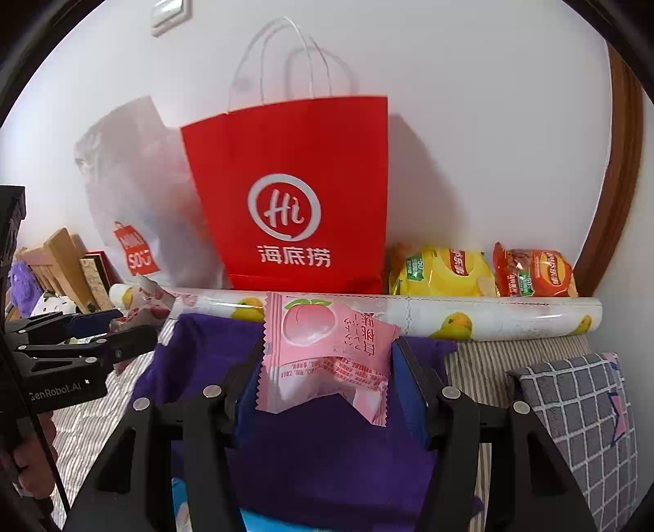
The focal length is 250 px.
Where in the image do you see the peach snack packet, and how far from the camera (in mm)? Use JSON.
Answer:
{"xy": [322, 348], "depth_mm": 95}

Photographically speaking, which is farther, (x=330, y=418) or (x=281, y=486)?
(x=330, y=418)

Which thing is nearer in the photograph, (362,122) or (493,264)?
(362,122)

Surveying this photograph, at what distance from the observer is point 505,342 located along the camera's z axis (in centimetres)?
28.7

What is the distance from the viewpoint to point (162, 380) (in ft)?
0.774

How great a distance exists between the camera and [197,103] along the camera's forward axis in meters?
0.283

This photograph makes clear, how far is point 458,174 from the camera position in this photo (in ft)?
1.050

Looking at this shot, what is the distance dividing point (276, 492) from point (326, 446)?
0.233ft

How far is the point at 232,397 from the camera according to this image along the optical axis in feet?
0.221

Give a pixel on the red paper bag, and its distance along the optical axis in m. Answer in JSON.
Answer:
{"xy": [294, 196], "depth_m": 0.253}

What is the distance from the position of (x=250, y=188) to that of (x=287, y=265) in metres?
0.111

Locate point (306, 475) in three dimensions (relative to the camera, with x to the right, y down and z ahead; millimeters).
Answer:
(-24, 188, 184)

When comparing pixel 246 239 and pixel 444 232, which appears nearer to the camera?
pixel 246 239

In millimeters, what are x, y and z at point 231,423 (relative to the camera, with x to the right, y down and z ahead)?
(-29, 42, 60)

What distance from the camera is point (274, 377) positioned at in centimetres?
9.1

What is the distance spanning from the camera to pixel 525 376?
20.5 centimetres

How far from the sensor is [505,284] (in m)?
0.327

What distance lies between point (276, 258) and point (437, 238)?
260 mm

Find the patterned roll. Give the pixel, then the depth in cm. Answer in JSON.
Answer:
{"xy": [490, 317], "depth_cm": 25.8}

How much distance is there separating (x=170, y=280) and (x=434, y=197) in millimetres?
426
